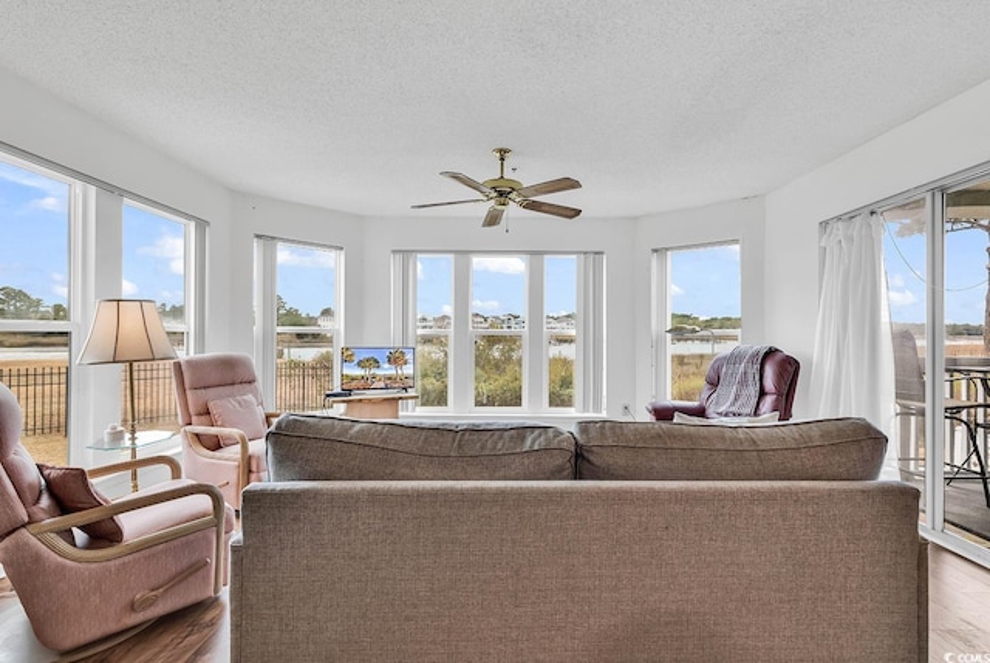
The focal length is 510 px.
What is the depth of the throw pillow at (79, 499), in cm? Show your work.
Opposite edges: (52, 465), (114, 544)
Actual size ≈ 34.3 cm
Apparent size = √((114 − 52)² + (544 − 465)²) = 100 px
Distance = focal length × actual size ÷ apparent size = 510 × 34.3 ÷ 100 = 174.9 cm
